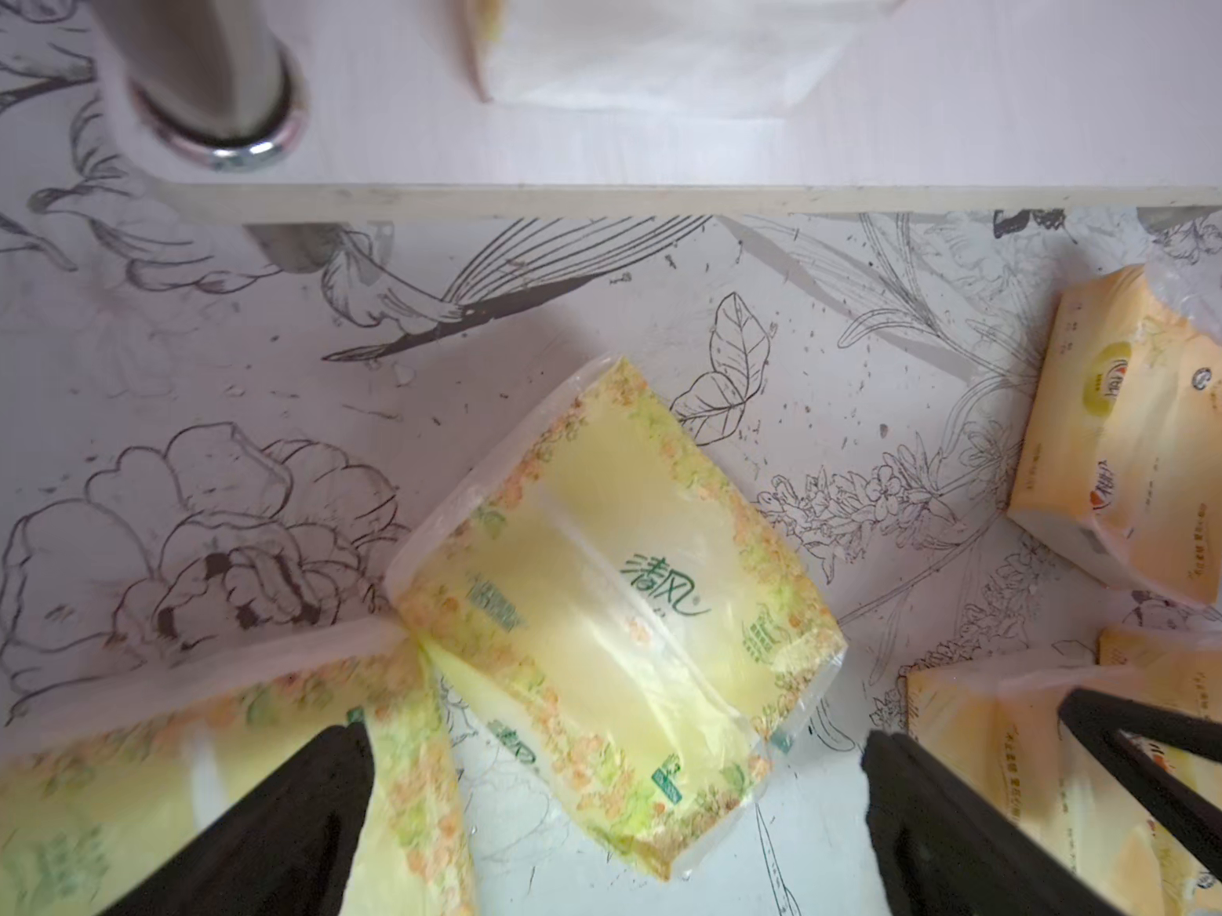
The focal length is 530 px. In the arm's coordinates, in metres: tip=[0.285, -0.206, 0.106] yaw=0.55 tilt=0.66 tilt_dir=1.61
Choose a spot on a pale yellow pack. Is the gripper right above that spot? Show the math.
Pale yellow pack: at (607, 604)
Going straight down, the gripper lands at: (546, 669)
Gap right in the image ≈ 0.019 m
Gap up in the image ≈ 0.016 m
Image right, in the arm's axes = (cos(yaw), sin(yaw)) = (cos(0.55), sin(0.55)) = (0.853, 0.523)
Image up, in the arm's axes = (-sin(yaw), cos(yaw)) = (-0.523, 0.853)
Move = gap right × image right + gap up × image up = 0.019 × (0.853, 0.523) + 0.016 × (-0.523, 0.853) = (0.008, 0.024) m
Target = tip + move = (0.285, -0.206) + (0.008, 0.024) = (0.293, -0.182) m
Distance to move = √(0.008² + 0.024²) = 0.025 m
Lined up (within 0.02 m)? 0.025 ≥ 0.02, so no
